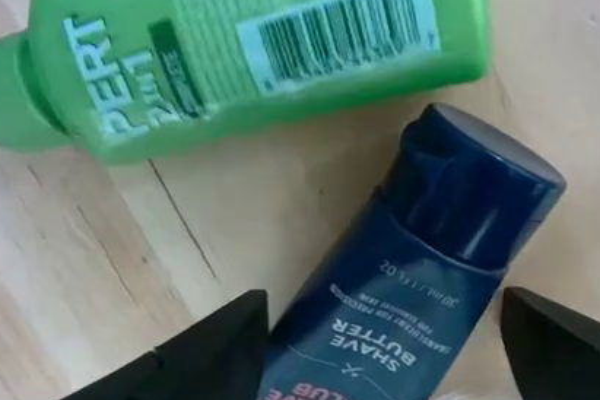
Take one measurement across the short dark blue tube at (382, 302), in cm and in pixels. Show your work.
Physical size ≈ 3.0 cm
Edges: (323, 263), (459, 352)
Size in the image = √((459 - 323)² + (352 - 263)²) = 163 px
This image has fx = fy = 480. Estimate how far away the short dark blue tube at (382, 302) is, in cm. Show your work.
Distance = focal length × physical size / size in the image = 480 × 3.0 / 163 = 8.8 cm
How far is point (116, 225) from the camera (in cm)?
11.3
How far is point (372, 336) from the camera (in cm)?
8.7
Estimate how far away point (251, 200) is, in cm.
10.7
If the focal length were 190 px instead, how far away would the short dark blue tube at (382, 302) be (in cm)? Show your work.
Distance = focal length × physical size / size in the image = 190 × 3.0 / 163 = 3.5 cm
